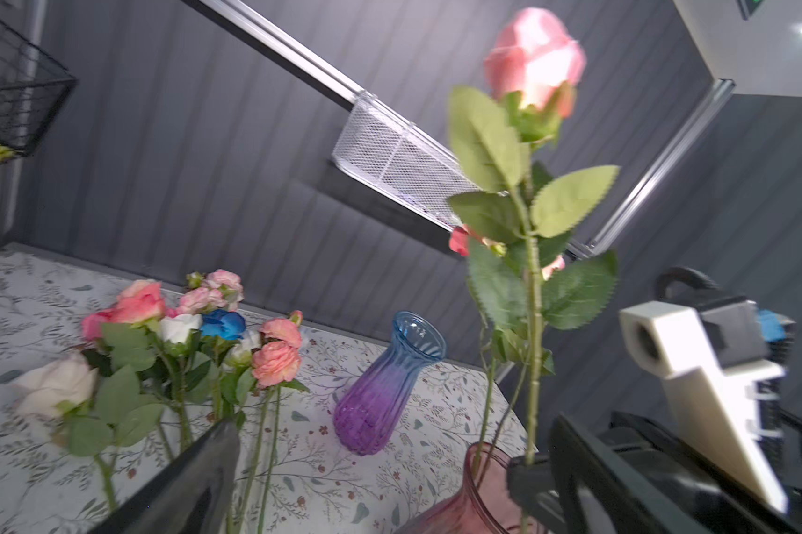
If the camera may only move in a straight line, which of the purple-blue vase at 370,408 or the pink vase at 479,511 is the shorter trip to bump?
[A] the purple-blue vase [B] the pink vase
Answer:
B
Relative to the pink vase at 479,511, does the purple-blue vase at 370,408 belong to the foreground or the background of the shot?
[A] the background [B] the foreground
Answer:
A
